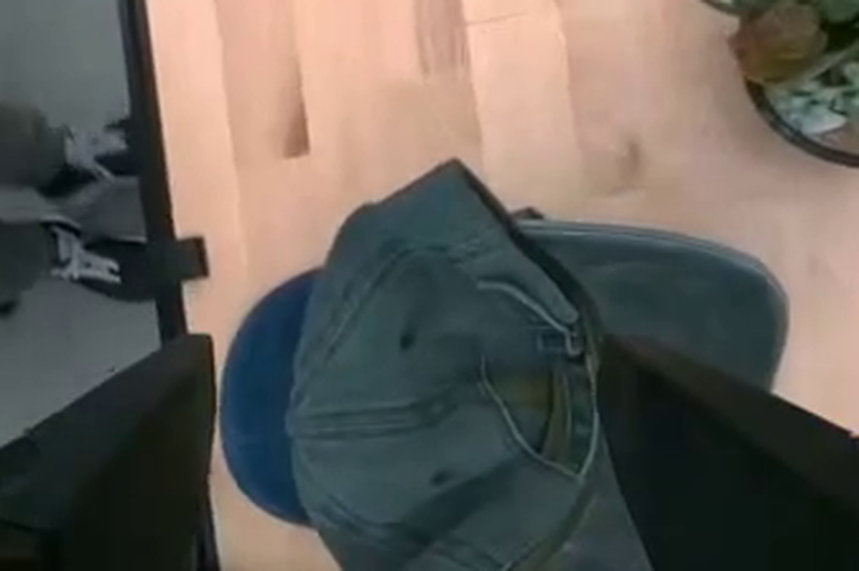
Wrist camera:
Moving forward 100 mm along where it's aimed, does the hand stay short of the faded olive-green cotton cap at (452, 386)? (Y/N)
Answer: Y
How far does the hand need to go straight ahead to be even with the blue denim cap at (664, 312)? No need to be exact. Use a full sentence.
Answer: In the gripper's forward direction, the gap from the tips to the blue denim cap at (664, 312) measures 22 cm.
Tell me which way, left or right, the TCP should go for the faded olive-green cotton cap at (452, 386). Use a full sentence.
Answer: To bring the tool in line with the faded olive-green cotton cap at (452, 386), nudge it right.
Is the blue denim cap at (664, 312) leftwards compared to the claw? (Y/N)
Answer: N
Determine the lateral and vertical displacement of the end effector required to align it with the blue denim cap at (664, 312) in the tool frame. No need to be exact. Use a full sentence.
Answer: In the tool frame, pointing the fingers straight at the blue denim cap at (664, 312) calls for a shift of 14 cm to the right and 10 cm down.
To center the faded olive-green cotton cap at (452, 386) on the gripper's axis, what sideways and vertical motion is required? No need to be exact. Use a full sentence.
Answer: The sideways and vertical offset from the gripper's axis to the faded olive-green cotton cap at (452, 386) is 5 cm to the right and 15 cm down.
